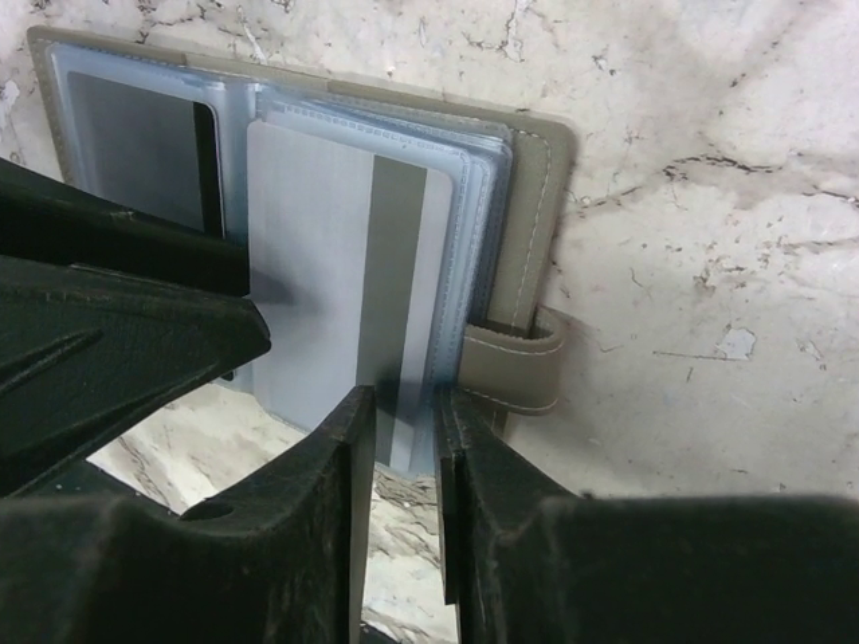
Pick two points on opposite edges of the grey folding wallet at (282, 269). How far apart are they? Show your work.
True span ≈ 9.3 cm
Endpoints: (258, 399), (319, 76)
Span in the image = √((319 - 258)² + (399 - 76)²) = 329 px
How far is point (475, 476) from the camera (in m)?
0.086
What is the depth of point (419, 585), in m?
0.205
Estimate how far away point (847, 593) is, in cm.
3.0
